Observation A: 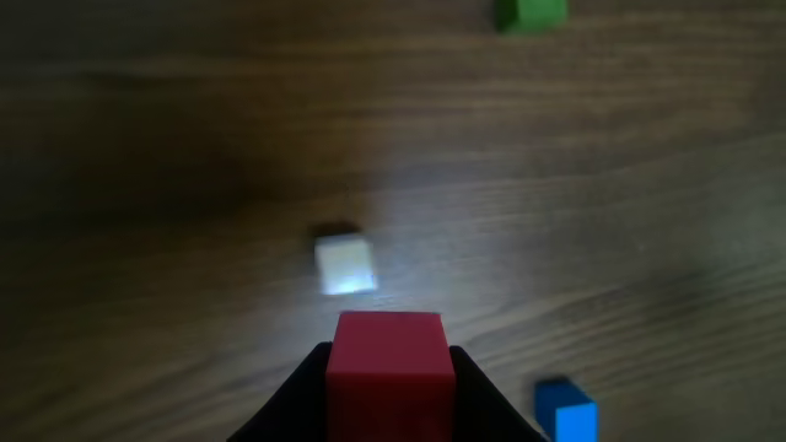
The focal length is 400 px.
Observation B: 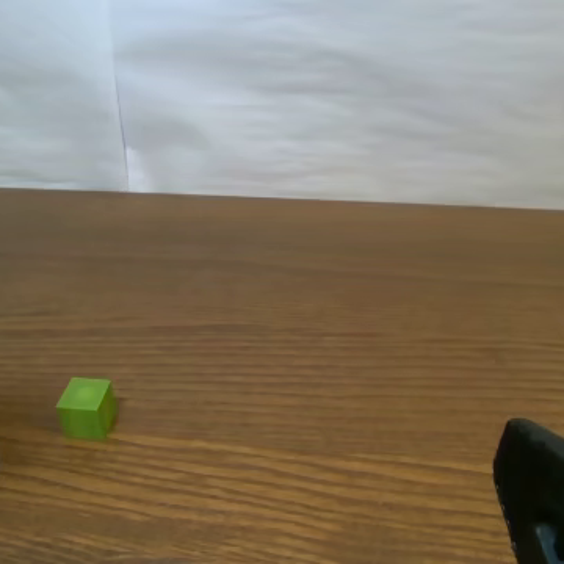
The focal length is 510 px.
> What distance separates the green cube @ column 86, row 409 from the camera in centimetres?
Close to 30.3 cm.
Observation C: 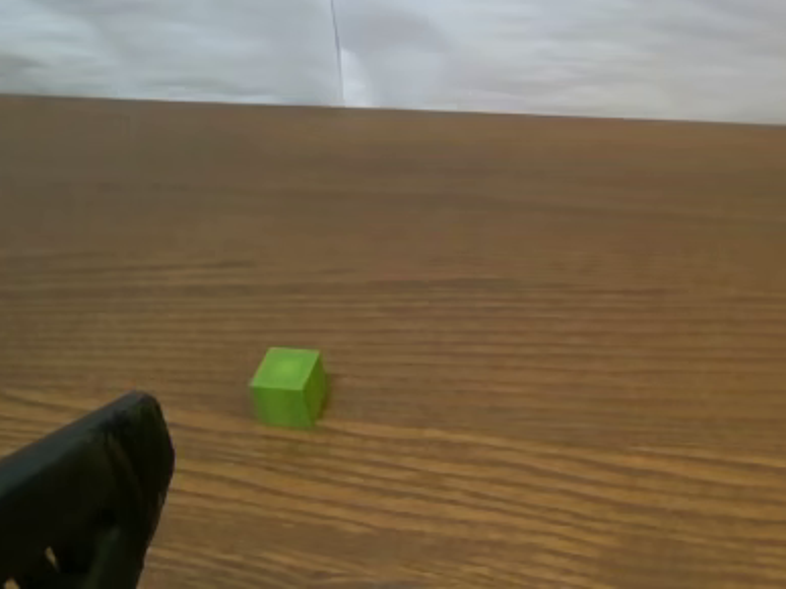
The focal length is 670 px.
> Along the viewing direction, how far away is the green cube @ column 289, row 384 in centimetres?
Looks like 30.4 cm.
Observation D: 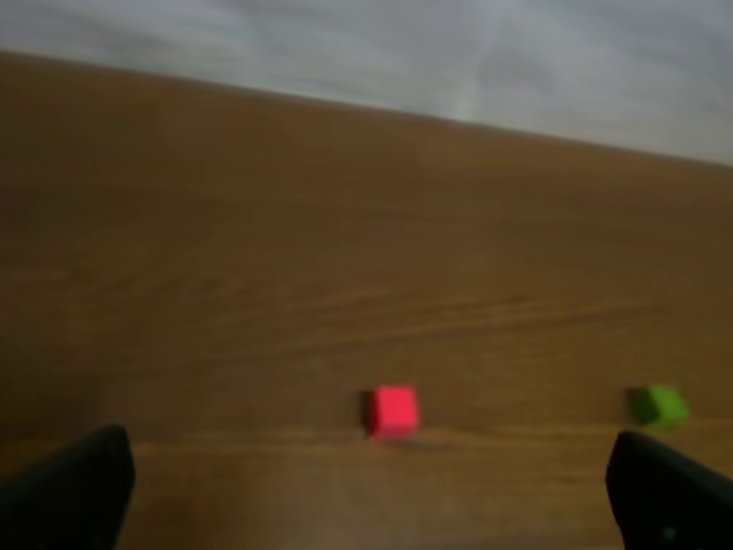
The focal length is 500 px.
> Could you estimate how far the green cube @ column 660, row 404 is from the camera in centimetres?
Looks like 38.9 cm.
